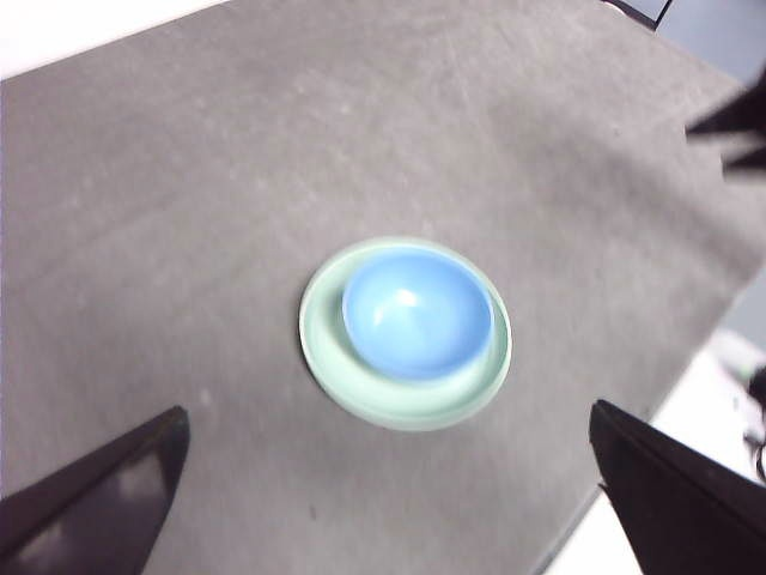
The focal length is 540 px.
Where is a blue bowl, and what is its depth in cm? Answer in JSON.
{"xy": [419, 316], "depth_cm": 54.0}
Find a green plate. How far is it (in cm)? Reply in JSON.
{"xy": [435, 404], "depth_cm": 48.8}
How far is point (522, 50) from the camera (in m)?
0.843
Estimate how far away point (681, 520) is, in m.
0.089
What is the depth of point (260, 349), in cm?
50.5
